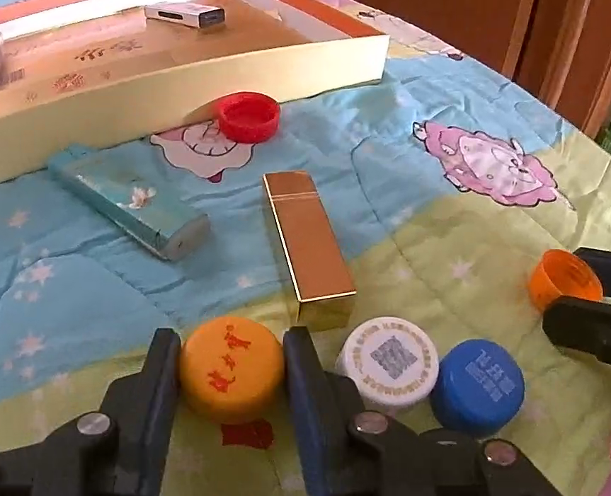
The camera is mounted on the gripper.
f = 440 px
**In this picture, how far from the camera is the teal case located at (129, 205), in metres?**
0.151m

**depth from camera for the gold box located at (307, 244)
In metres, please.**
0.139m

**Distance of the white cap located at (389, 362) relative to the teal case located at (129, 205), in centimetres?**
10.6cm

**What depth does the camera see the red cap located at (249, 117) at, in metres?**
0.208m

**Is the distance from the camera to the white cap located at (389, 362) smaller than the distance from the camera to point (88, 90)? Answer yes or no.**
Yes

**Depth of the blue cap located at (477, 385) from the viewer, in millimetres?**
114mm

